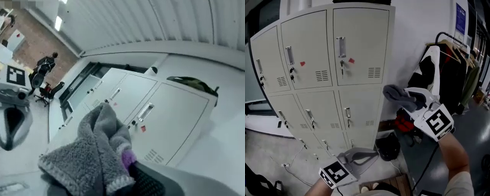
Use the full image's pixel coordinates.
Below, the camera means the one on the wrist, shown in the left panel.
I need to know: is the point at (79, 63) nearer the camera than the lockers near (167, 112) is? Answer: No.
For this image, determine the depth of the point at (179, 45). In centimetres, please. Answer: It's roughly 124.8 centimetres from the lens.
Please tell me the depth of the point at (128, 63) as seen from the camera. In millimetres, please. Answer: Roughly 2370 millimetres.
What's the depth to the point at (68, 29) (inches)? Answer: Its depth is about 135.1 inches.
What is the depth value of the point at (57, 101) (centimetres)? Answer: I'd say 337.5 centimetres.
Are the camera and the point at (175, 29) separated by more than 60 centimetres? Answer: Yes.
